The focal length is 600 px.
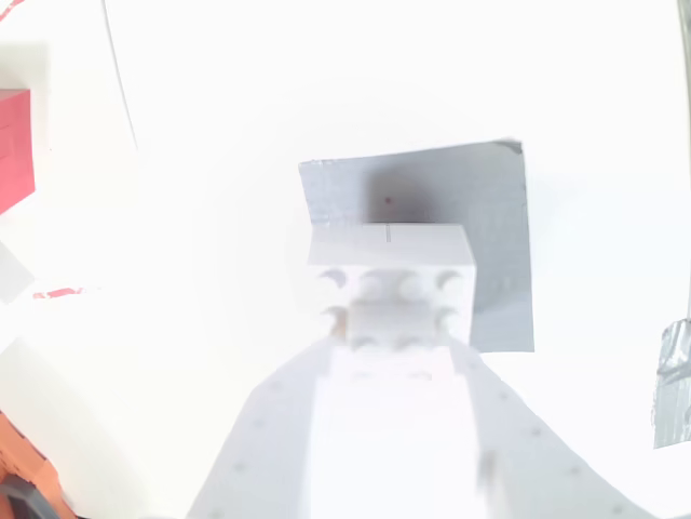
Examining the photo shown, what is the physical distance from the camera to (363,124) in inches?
5.19

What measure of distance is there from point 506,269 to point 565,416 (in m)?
0.053

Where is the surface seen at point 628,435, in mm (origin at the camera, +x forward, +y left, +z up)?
(157, -77, -61)

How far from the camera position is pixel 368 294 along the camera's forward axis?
114 mm

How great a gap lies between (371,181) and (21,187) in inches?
4.14

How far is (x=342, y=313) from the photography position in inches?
4.54

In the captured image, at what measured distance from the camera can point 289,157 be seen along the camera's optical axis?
0.451 feet

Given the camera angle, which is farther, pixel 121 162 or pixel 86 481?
pixel 86 481

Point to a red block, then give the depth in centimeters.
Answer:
(13, 149), 13.6 centimeters

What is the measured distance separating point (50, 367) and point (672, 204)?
0.696 feet

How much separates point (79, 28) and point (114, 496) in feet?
0.642

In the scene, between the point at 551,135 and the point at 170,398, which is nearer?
the point at 551,135

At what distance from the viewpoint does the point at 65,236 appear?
0.158 m

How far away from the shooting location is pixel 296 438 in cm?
8.3

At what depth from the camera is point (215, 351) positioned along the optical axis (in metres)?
0.166

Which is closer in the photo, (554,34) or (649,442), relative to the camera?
(554,34)

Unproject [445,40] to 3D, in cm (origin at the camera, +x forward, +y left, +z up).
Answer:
(12.1, -1.4, 4.2)

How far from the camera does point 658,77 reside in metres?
0.115
